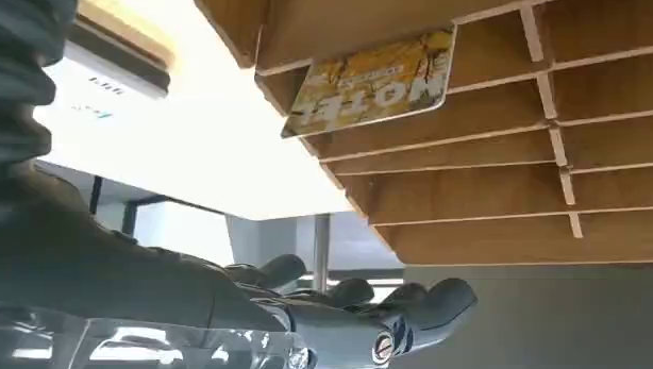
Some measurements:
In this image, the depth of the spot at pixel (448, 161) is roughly 19.3cm.
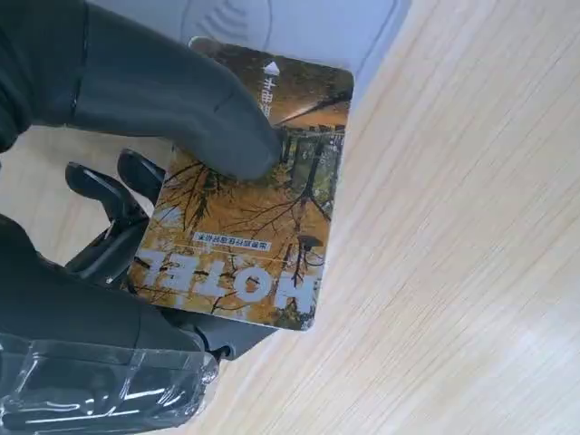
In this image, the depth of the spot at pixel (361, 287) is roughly 19.8cm.
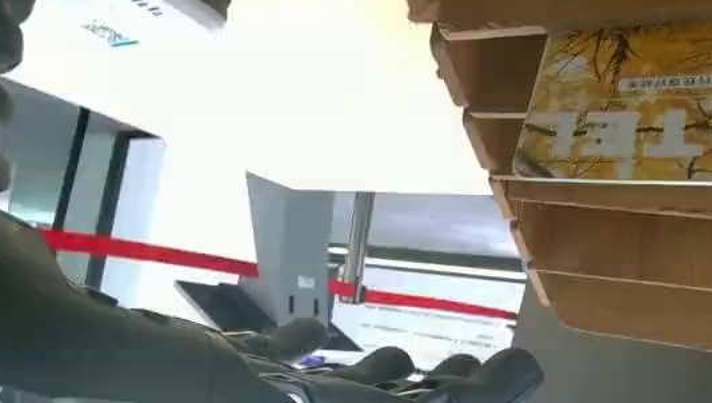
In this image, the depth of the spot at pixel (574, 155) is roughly 9.5cm.
